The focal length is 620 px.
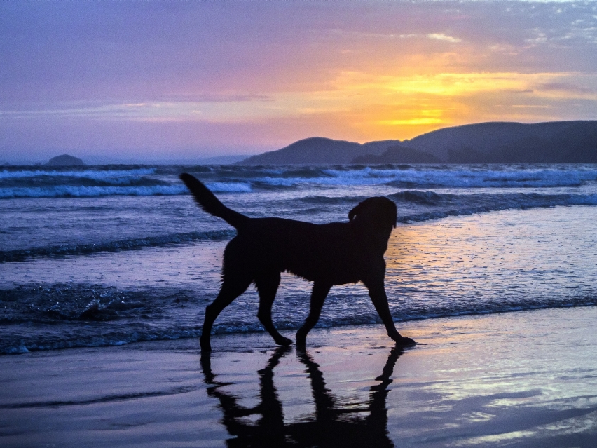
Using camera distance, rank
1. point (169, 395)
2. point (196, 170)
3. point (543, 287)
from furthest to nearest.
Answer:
point (196, 170), point (543, 287), point (169, 395)

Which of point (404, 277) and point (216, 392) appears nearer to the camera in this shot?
point (216, 392)

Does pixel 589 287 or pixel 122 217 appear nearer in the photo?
pixel 589 287

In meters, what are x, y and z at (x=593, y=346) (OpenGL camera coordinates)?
(2.50, -1.04, -5.25)

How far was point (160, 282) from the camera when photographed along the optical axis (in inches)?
323

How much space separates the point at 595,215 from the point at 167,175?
81.0 ft

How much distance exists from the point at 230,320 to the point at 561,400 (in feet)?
11.8

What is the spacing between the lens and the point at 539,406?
12.0ft

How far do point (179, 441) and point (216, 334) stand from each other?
2.96m

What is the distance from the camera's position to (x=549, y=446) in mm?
3078

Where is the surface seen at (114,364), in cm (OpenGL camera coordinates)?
(-144, -110, -487)

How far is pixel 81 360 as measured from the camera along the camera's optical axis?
503 centimetres

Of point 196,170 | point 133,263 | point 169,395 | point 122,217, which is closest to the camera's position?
point 169,395

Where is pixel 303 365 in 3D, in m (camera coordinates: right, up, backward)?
(0.04, -1.11, -4.87)

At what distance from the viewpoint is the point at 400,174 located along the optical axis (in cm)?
4559

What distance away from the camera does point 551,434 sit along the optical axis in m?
3.24

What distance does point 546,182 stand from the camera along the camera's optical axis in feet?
124

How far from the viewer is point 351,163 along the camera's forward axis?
79.9 meters

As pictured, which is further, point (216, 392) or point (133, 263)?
point (133, 263)

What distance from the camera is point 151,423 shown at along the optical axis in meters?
3.45

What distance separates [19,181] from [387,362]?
2837 cm

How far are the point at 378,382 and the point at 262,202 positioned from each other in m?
19.3

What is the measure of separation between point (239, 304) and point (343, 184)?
96.2ft
